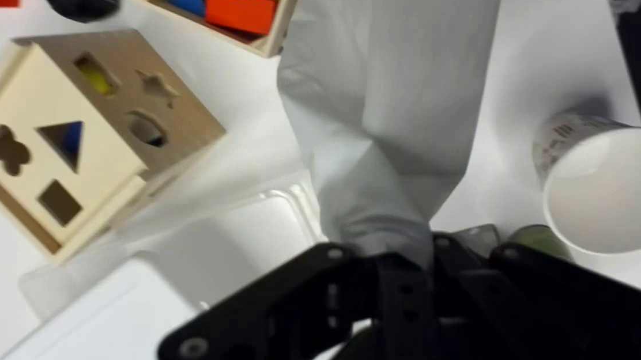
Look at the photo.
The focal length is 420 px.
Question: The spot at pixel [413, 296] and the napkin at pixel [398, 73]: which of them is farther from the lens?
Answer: napkin at pixel [398, 73]

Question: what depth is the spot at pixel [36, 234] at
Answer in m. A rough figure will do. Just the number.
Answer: 0.37

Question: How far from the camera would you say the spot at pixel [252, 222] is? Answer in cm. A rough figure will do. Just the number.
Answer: 45

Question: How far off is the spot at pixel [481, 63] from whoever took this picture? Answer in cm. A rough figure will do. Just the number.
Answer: 15

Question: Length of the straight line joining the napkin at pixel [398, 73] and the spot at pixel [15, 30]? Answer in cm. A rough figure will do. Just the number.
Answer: 52

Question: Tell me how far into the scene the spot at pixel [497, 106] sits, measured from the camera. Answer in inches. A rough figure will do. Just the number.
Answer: 15

